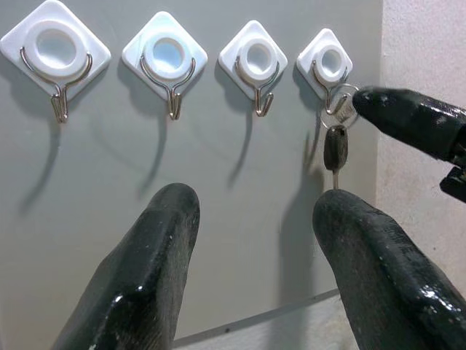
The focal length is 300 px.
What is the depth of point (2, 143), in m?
0.156
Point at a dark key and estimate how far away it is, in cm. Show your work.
Location: (335, 145)
Edges: (323, 155), (347, 155)
Size in the image = 347 - 323 = 24 px
True size ~ 2.0 cm
Depth = focal length * true size / size in the image = 300 * 2.0 / 24 = 25.0 cm
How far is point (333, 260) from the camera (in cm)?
9.1
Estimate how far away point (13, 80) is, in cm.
15.3
